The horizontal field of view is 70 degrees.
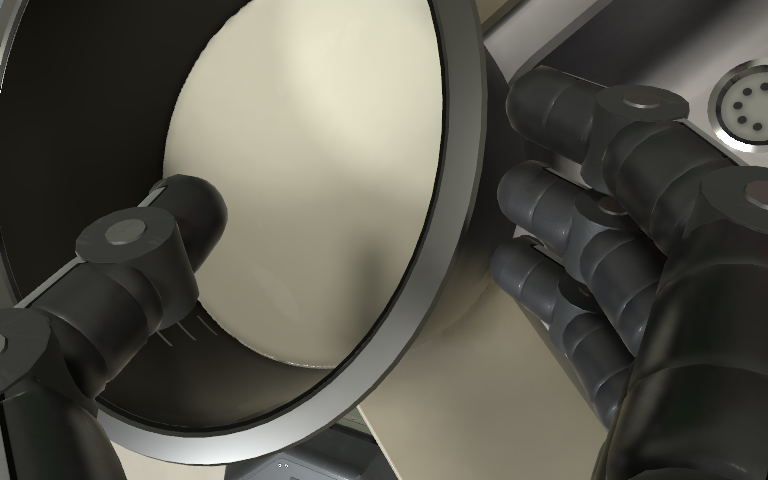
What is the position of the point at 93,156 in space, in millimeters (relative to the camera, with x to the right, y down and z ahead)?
(-161, -46, 303)

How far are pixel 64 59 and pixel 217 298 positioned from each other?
0.149 meters

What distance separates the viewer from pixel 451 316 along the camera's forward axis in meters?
0.266

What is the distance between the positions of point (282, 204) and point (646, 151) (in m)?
0.241

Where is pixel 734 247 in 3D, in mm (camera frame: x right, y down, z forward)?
(41, 1, 64)

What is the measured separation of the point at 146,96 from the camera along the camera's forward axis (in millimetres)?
323

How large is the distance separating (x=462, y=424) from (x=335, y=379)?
15.8cm

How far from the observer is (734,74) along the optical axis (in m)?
0.384

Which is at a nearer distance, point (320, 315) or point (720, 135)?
point (320, 315)

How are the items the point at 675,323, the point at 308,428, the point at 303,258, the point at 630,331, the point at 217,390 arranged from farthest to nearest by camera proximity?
the point at 303,258 > the point at 217,390 > the point at 308,428 > the point at 630,331 > the point at 675,323

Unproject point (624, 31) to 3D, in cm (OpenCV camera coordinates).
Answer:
(14.4, -12.5, 32.7)

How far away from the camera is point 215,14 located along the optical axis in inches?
12.49

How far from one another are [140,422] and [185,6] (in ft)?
0.720

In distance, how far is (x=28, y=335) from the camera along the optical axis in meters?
0.087

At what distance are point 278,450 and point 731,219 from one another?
159 mm

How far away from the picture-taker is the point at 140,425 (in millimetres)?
212

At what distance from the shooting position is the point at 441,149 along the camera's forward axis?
0.535 ft

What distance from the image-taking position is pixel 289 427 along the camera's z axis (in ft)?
0.599

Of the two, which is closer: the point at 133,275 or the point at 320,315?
the point at 133,275

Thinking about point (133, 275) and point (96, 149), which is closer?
point (133, 275)

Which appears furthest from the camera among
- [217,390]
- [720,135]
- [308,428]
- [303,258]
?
[720,135]

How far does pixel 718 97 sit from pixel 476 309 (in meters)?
0.247

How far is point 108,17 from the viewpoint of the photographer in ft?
0.916
